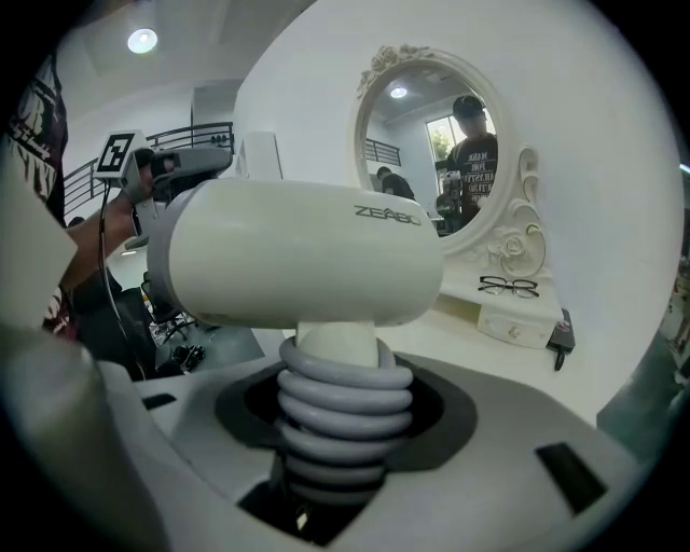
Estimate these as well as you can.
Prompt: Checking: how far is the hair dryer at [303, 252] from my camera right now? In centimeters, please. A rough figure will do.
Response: 7cm.

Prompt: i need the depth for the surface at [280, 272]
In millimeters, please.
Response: 65mm.

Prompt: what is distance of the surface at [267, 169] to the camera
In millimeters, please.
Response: 1084mm.

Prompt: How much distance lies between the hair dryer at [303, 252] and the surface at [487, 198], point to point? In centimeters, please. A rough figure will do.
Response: 49cm.

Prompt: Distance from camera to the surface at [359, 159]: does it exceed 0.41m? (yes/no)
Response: Yes.

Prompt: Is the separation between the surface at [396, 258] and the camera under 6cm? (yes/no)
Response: No.

